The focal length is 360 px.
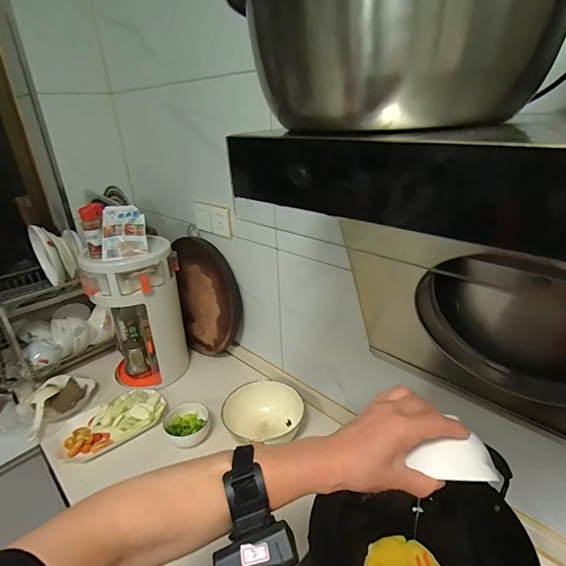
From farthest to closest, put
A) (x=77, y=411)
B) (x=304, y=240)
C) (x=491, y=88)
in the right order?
(x=77, y=411), (x=304, y=240), (x=491, y=88)

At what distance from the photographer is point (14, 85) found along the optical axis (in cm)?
107.8

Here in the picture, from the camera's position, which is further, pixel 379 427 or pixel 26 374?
pixel 26 374

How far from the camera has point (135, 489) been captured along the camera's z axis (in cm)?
31.6

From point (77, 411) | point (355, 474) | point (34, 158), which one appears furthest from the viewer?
point (34, 158)

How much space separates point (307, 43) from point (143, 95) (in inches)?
43.83

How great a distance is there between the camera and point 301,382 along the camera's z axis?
40.38 inches

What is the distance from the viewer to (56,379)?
107.7 cm

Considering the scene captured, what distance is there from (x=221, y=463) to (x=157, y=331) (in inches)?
30.03

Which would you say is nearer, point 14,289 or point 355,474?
point 355,474

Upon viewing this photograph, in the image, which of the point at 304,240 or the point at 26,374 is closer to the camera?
the point at 304,240

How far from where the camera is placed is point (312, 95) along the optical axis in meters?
0.316

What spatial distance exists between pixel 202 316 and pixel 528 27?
3.484 feet

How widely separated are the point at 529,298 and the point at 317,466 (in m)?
0.492

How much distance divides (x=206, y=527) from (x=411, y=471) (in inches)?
8.08

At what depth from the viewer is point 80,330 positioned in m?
1.097

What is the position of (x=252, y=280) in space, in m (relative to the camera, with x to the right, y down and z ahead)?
(-0.087, -0.006, 1.033)

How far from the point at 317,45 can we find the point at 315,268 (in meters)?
0.631

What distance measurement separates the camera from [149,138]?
1347 millimetres

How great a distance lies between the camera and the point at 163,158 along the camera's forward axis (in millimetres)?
1447

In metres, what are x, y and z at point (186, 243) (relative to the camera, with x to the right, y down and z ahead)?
(-0.307, -0.125, 1.152)

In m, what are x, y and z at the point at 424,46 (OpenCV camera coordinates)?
(0.106, -0.177, 0.271)

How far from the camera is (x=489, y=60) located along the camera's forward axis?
264 millimetres
